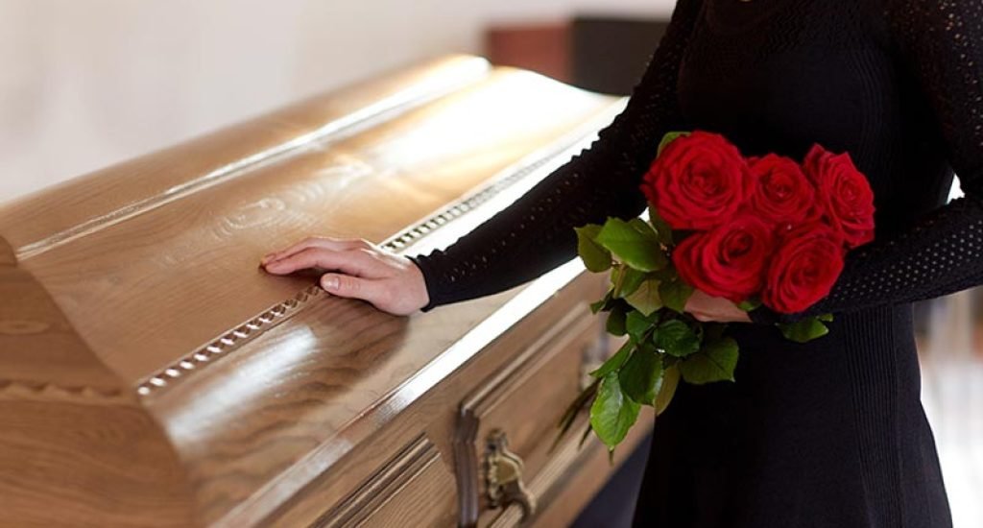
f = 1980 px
Which one is closer to the lens, the point at 587,352 or the point at 632,393, in this image? Use a full sentence. From the camera's viewpoint, the closer of the point at 587,352 and the point at 632,393 is the point at 632,393.
From where this photo was taken, how far away is the point at 136,358? Use a full sentence. From the viewpoint of this photo, the point at 136,358 is 1.78m away.
Estimate the distance between the camera and the red rose seen at 697,180. Use a full sentence. By my estimate, the red rose seen at 697,180 is 1.85m from the camera.
